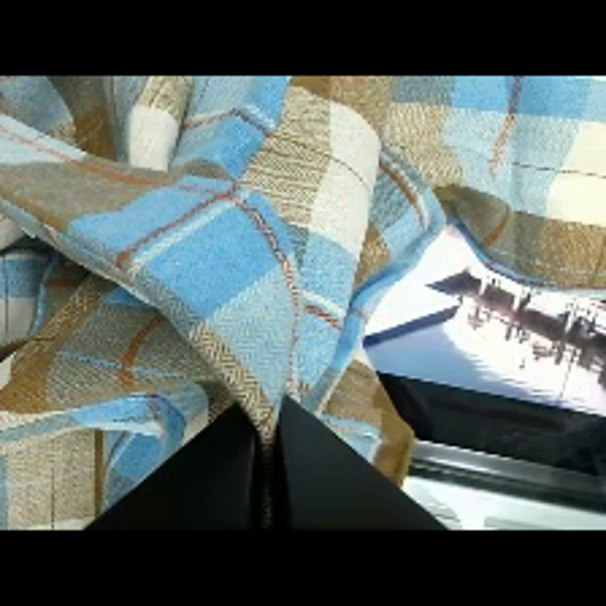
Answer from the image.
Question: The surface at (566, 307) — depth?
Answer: Approximately 33 centimeters.

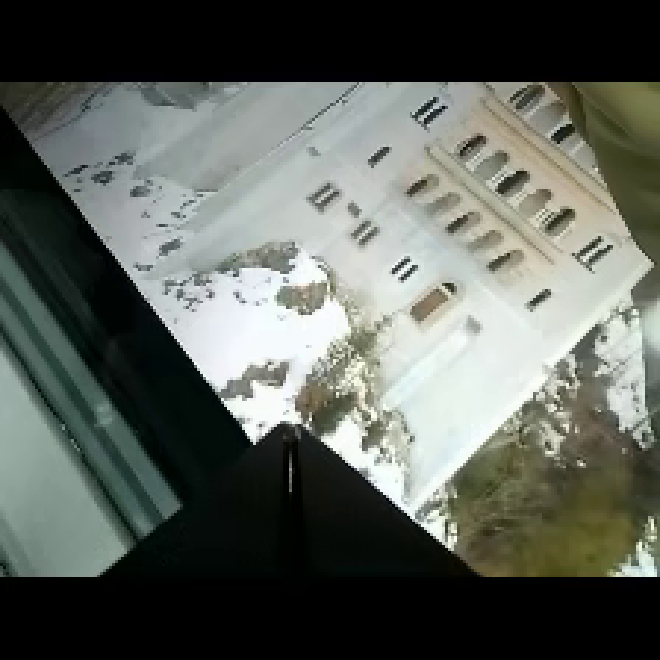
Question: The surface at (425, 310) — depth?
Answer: Approximately 43 centimeters.

